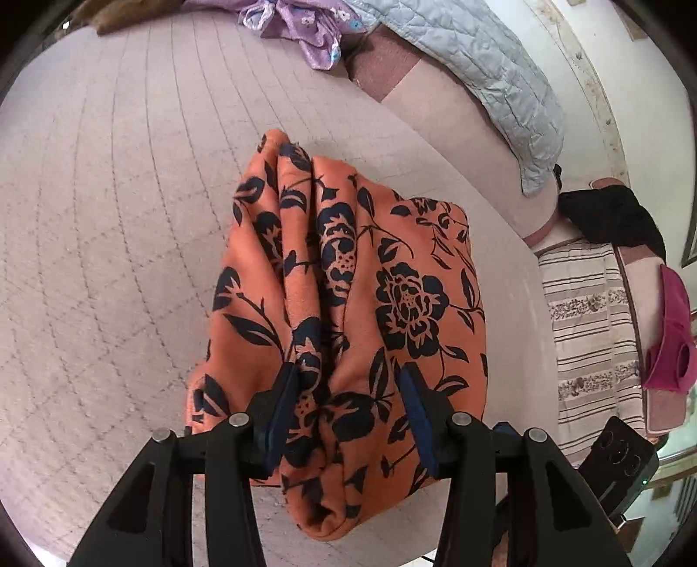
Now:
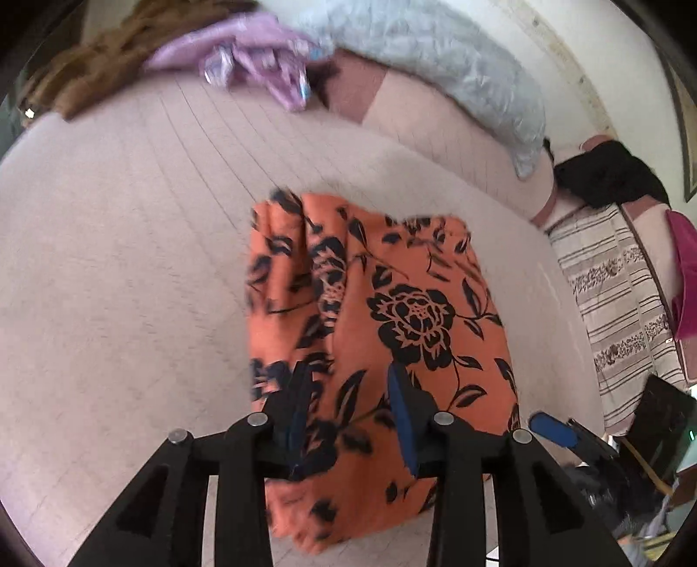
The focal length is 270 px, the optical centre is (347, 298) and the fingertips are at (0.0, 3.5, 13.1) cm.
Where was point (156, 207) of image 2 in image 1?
[164, 123]
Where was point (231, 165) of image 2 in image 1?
[246, 104]
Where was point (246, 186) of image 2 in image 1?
[256, 125]
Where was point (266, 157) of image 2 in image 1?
[282, 105]
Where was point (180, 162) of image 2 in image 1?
[197, 89]
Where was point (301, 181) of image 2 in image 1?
[311, 135]
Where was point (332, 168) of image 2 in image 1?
[345, 134]
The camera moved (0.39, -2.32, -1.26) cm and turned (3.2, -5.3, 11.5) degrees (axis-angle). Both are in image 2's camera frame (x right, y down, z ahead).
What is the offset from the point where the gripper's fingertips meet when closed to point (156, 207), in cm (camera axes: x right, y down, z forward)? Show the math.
In image 1: (164, 123)
Lens distortion: too large to triangulate
Depth by eye ≈ 17.8 cm
Right of the camera ≈ -16.4 cm
Down from the camera ≈ -7.8 cm
From the fingertips = (right, down, depth) − fingertips = (-16.4, -7.8, 17.8) − (0.0, 3.5, 13.1) = (-16.4, -11.3, 4.7) cm
Between the fingers? no
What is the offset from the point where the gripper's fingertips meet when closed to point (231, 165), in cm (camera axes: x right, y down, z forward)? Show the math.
In image 1: (246, 104)
Lens distortion: too large to triangulate
Depth by eye ≈ 23.3 cm
Right of the camera ≈ -11.9 cm
Down from the camera ≈ -13.5 cm
From the fingertips = (right, down, depth) − fingertips = (-11.9, -13.5, 23.3) − (0.0, 3.5, 13.1) = (-11.9, -17.0, 10.2) cm
Between the fingers? no
